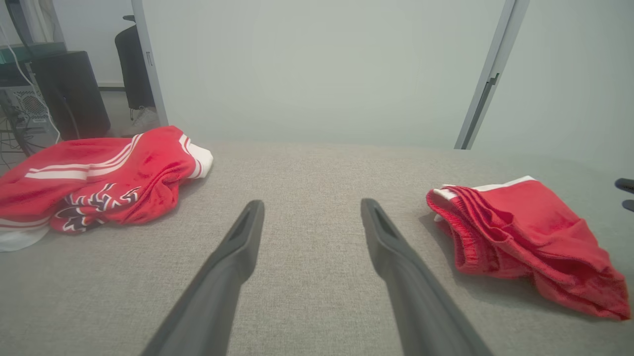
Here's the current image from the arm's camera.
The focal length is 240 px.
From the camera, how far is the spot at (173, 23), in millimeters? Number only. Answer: 619
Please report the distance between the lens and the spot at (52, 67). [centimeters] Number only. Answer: 99.5
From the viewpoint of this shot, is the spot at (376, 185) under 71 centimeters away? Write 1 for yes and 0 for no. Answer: 1
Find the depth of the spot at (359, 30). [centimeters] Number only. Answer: 64.2
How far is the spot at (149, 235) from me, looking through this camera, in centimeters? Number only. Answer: 24.8
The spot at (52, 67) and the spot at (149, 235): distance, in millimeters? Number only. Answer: 1369
